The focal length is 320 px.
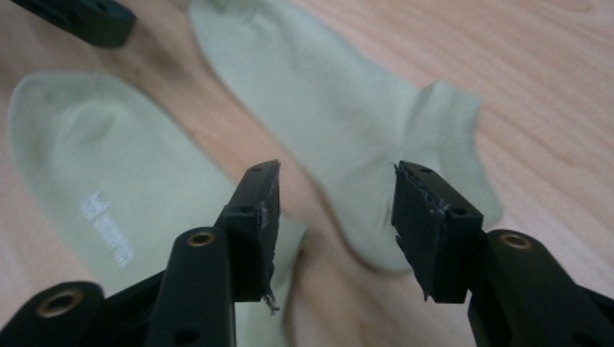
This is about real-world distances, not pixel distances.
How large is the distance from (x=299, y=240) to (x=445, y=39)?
14.4 cm

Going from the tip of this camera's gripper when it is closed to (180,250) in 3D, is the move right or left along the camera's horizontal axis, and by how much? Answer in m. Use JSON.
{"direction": "left", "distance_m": 0.035}

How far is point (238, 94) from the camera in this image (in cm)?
18.0

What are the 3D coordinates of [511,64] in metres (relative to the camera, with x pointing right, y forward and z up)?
(0.116, 0.176, 0.061)

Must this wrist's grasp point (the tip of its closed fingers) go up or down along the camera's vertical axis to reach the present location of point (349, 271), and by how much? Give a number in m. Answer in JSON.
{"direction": "down", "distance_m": 0.038}

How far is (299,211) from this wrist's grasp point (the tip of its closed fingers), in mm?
45

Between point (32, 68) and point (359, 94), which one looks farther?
point (32, 68)

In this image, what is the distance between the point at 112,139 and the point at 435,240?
17.4cm

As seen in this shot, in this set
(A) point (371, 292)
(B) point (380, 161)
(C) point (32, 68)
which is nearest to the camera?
(A) point (371, 292)

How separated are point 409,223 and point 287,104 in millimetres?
108

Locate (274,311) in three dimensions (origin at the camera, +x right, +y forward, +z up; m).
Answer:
(-0.014, 0.136, -0.060)

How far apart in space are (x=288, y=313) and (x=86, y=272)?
0.100 metres

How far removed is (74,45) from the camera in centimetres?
20.1

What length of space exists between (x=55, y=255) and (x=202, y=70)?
12.4 centimetres

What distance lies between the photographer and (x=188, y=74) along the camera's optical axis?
0.187m

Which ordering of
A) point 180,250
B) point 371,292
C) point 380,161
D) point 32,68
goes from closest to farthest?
point 180,250 → point 371,292 → point 380,161 → point 32,68

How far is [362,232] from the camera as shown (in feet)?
0.488

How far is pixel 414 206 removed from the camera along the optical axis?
87 millimetres

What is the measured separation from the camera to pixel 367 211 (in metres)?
0.152

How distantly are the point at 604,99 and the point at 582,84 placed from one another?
0.041 ft

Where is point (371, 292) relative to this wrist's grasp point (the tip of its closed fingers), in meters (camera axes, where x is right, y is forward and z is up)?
(0.020, 0.027, -0.047)

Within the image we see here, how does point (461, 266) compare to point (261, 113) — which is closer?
point (461, 266)

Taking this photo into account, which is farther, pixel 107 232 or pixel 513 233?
pixel 107 232

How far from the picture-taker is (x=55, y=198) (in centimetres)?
16.4

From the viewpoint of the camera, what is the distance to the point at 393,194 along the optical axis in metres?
0.154

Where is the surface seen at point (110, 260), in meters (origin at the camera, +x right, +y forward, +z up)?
(-0.094, 0.151, -0.042)

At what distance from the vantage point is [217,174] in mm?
163
